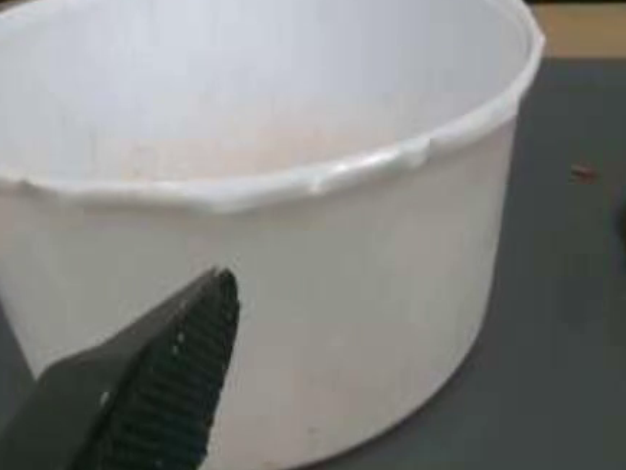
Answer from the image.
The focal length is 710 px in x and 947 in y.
Question: How far back from the lens is point (460, 88)? Use a full sentence.
Answer: The depth of point (460, 88) is 34.3 cm.

Question: How far back from the lens is point (538, 296)? Use a full sentence.
Answer: The depth of point (538, 296) is 31.7 cm.

Question: How far back from the lens is point (117, 434)? Use a full sentence.
Answer: The depth of point (117, 434) is 8.3 cm.

Question: How far back from the lens is point (612, 381)? Use a full sentence.
Answer: The depth of point (612, 381) is 27.0 cm.

Question: How far back from the lens is point (59, 280)? Use a full sentence.
Answer: The depth of point (59, 280) is 21.7 cm.

Question: How far back from the lens is point (241, 137)? Use a full sentence.
Answer: The depth of point (241, 137) is 40.6 cm.

